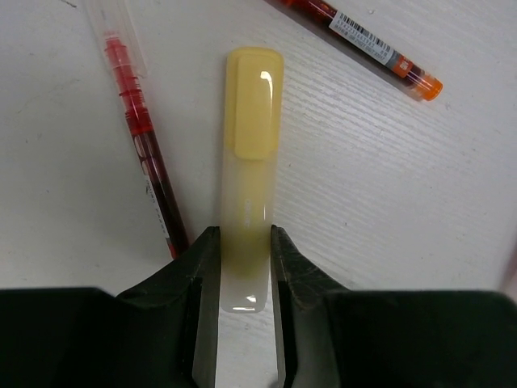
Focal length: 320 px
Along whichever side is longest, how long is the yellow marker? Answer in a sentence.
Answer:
My estimate is 12.2 cm.
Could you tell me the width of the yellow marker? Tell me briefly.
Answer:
Best guess: 2.3 cm.
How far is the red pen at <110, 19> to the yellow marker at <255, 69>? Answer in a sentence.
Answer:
The distance is about 6.4 cm.
